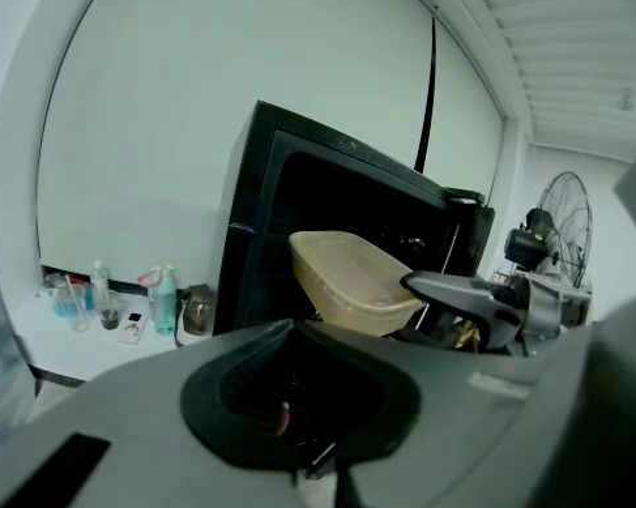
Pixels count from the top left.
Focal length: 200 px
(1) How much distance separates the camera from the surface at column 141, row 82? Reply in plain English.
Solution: The range from the camera to the surface at column 141, row 82 is 33.6 centimeters.
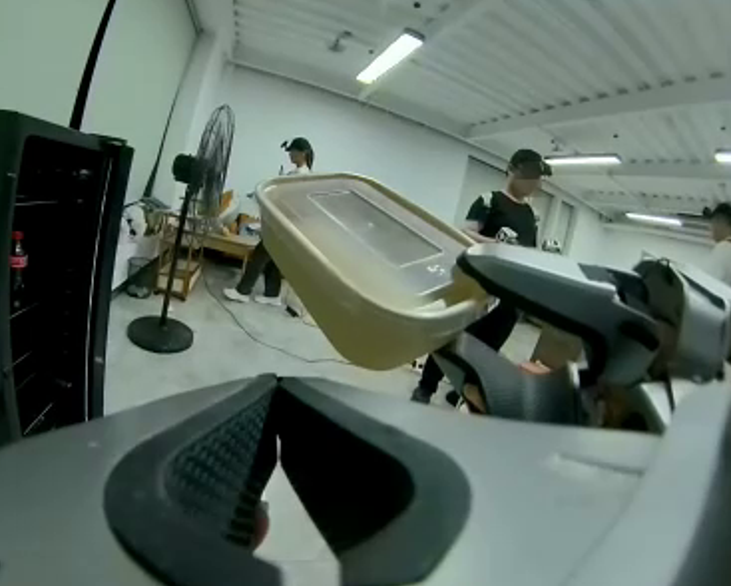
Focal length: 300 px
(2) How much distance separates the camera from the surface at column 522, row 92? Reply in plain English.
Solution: The range from the camera to the surface at column 522, row 92 is 314.9 centimeters.
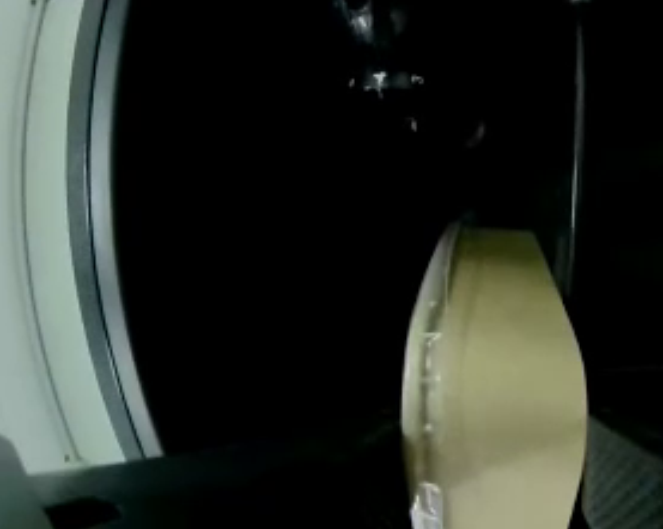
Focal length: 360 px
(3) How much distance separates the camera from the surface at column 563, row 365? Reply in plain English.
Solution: The range from the camera to the surface at column 563, row 365 is 8.2 centimeters.
